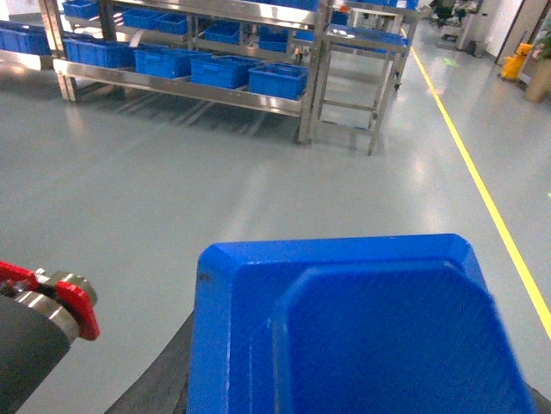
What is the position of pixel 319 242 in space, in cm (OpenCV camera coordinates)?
(0.7, 0.6, 7.0)

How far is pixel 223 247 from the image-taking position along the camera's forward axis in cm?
7.5

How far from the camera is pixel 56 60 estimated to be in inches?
99.83

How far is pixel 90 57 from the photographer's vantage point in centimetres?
248.7

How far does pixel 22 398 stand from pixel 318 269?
0.425m

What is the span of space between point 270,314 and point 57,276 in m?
0.448

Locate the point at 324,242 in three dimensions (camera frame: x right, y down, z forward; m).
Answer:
(0.008, 0.005, 0.069)

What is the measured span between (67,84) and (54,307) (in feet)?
9.755

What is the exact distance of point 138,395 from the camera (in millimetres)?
67

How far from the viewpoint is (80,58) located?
2.517 m

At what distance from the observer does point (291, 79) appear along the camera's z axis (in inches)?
91.87

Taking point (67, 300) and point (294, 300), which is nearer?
point (294, 300)

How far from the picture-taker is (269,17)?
6.911 ft

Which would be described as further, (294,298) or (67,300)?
(67,300)

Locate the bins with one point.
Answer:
(277,79)

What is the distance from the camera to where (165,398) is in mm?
67

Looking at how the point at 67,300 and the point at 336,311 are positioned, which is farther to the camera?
the point at 67,300

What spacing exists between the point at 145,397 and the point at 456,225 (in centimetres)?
219.8
